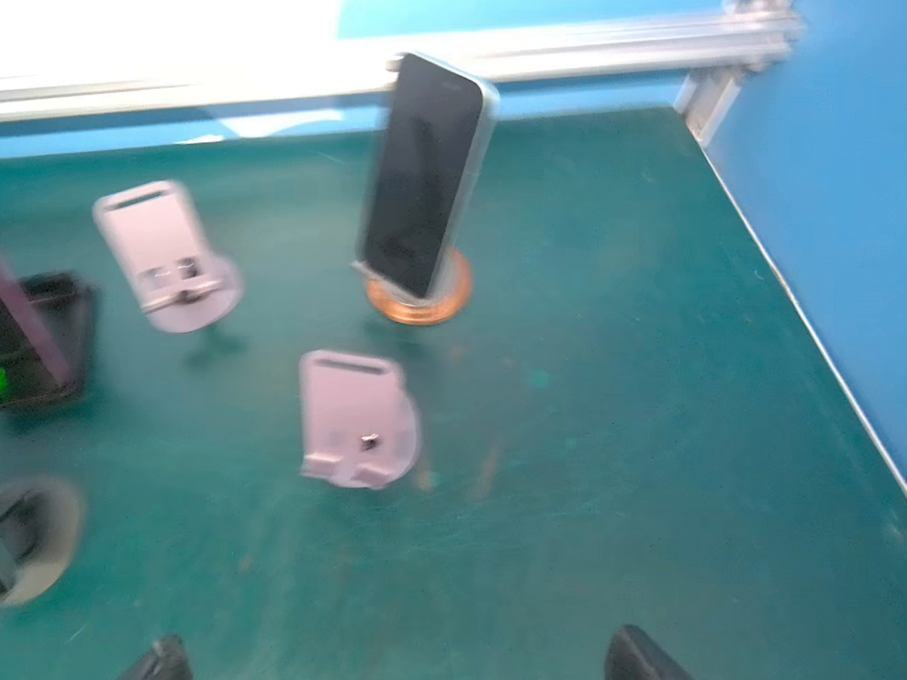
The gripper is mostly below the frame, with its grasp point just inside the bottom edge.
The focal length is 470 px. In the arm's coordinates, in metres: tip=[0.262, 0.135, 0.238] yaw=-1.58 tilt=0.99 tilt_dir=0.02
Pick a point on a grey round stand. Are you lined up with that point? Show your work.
Grey round stand: at (56, 520)
Going straight down, the gripper lands at: (397, 672)
Gap right in the picture ≈ -0.242 m
Gap up in the picture ≈ 0.089 m
Picture right, in the arm's axes = (cos(yaw), sin(yaw)) = (cos(-1.58), sin(-1.58)) = (-0.009, -1.000)
Picture up, in the arm's axes = (-sin(yaw), cos(yaw)) = (1.000, -0.009)
Move = gap right × picture right + gap up × picture up = -0.242 × (-0.009, -1.000) + 0.089 × (1.000, -0.009) = (0.091, 0.241) m
Target = tip + move = (0.262, 0.135) + (0.091, 0.241) = (0.353, 0.376) m
Length of the move = √(0.091² + 0.241²) = 0.258 m
Lined up (within 0.02 m)? 0.258 ≥ 0.02, so no
